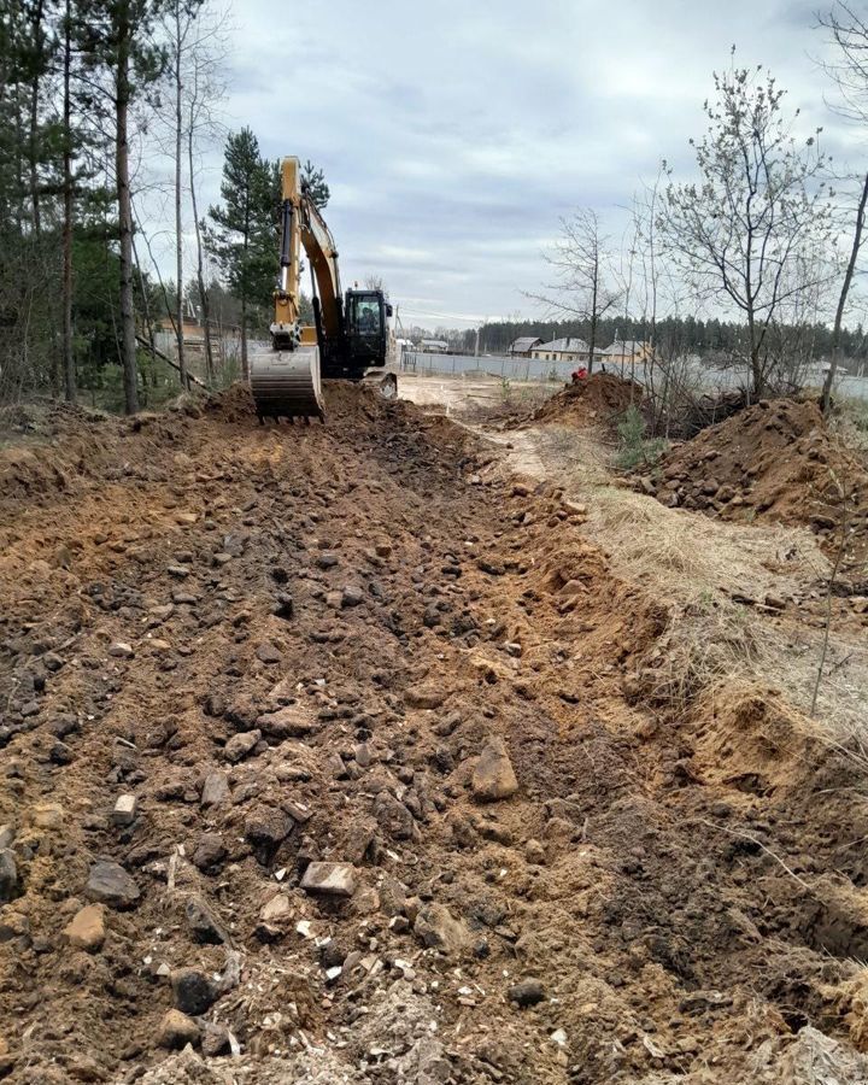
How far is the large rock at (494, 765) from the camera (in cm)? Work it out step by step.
Edge pixels: (494, 737), (494, 801)
Actual size ≈ 33.0 cm
Apparent size = 801 − 737 = 64 px
Focal length ≈ 770 px
Distance = focal length × actual size ÷ apparent size = 770 × 33.0 ÷ 64 = 397.0 cm
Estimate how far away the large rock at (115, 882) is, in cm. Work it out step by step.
Edge pixels: (84, 891), (140, 891)
Actual size ≈ 21.1 cm
Apparent size = 140 − 84 = 56 px
Distance = focal length × actual size ÷ apparent size = 770 × 21.1 ÷ 56 = 290.1 cm
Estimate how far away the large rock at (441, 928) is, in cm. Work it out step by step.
Edge pixels: (418, 911), (462, 950)
Actual size ≈ 22.0 cm
Apparent size = √((462 − 418)² + (950 − 911)²) = 59 px
Distance = focal length × actual size ÷ apparent size = 770 × 22.0 ÷ 59 = 287.1 cm
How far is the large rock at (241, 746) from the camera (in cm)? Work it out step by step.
Edge pixels: (225, 759), (259, 730)
Actual size ≈ 22.5 cm
Apparent size = √((259 − 225)² + (759 − 730)²) = 45 px
Distance = focal length × actual size ÷ apparent size = 770 × 22.5 ÷ 45 = 385.0 cm
